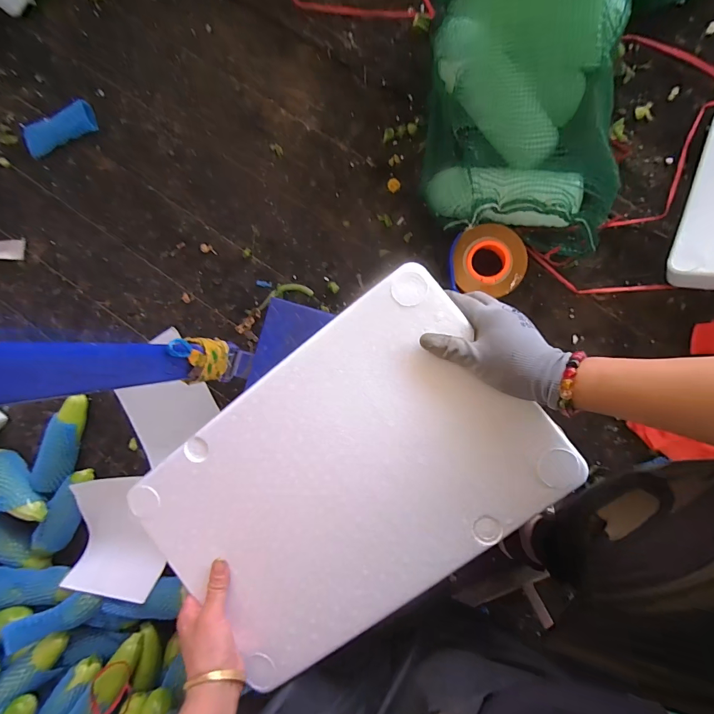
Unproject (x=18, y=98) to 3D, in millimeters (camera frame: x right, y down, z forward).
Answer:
(-798, -611, 863)

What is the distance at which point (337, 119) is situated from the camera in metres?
0.73

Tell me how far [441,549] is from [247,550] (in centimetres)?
22.8

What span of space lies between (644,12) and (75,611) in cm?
155.7

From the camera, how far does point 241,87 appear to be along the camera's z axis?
760 millimetres

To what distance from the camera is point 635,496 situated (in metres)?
0.31

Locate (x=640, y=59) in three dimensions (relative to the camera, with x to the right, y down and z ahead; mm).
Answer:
(503, -528, 648)

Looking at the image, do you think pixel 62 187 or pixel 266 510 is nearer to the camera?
pixel 266 510

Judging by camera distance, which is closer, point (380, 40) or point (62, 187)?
point (380, 40)

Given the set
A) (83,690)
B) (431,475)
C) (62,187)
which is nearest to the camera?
(431,475)

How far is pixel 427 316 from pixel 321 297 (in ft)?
1.28

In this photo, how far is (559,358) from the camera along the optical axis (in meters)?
0.33

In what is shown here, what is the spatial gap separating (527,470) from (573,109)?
55.1 cm

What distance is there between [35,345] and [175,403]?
0.45 metres

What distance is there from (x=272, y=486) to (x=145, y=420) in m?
0.52

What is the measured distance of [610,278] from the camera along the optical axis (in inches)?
26.21

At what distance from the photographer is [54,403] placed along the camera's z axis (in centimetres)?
86.8

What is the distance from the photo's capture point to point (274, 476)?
418 millimetres

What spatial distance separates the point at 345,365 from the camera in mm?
403

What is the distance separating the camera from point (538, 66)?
53.4cm

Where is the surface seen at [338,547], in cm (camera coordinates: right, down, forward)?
(-2.0, 21.4, 41.1)

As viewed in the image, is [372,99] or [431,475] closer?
[431,475]

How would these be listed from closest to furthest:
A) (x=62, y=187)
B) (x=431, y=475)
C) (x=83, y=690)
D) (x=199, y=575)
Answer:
(x=431, y=475) → (x=199, y=575) → (x=83, y=690) → (x=62, y=187)
